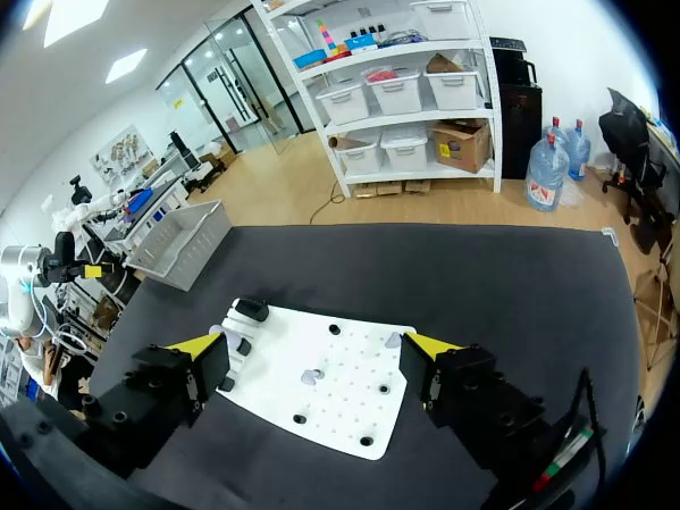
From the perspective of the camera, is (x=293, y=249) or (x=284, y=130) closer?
(x=293, y=249)

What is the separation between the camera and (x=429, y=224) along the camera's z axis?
0.367 m

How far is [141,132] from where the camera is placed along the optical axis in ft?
9.094

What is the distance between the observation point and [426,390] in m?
0.079

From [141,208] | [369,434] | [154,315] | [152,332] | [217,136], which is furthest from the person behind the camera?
[217,136]

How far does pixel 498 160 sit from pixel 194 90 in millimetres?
4499

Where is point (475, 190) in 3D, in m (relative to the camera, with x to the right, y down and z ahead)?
(0.952, -0.445, 1.448)

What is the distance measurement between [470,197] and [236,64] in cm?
299.0

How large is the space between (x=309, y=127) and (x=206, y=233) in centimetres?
340.8

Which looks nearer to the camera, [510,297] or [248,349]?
[510,297]

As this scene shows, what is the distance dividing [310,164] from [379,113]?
1.339 meters

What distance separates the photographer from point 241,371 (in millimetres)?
288

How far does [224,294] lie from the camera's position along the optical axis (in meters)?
0.418

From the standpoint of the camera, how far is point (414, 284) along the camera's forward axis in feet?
1.005

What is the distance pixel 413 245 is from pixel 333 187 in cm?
176.0

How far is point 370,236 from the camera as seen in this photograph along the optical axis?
393 millimetres

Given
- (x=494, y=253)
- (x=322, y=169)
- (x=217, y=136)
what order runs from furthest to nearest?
(x=217, y=136), (x=322, y=169), (x=494, y=253)

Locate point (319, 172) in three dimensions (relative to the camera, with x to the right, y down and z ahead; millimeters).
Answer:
(-195, -824, 2284)

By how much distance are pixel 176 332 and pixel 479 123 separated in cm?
173.0

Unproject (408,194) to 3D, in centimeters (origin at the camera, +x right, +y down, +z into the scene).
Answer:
(49.2, -42.8, 164.1)

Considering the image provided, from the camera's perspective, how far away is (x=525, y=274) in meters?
0.250

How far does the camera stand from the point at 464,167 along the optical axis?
1.334m

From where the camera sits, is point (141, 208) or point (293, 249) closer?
point (293, 249)
